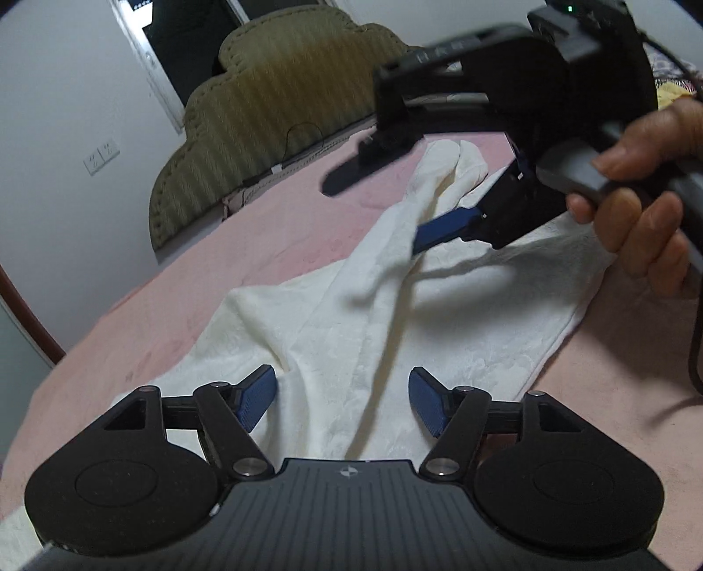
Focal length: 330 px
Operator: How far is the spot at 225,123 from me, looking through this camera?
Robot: 126.9 centimeters or so.
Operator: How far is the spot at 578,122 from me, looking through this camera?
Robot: 10.9 centimeters or so.
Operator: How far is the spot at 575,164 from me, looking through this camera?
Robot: 11.1 centimeters or so.
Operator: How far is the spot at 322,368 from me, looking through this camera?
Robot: 16.1 centimeters or so.
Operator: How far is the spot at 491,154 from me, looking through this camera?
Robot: 36.7 centimeters or so.
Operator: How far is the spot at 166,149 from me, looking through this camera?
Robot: 120.7 centimeters or so.
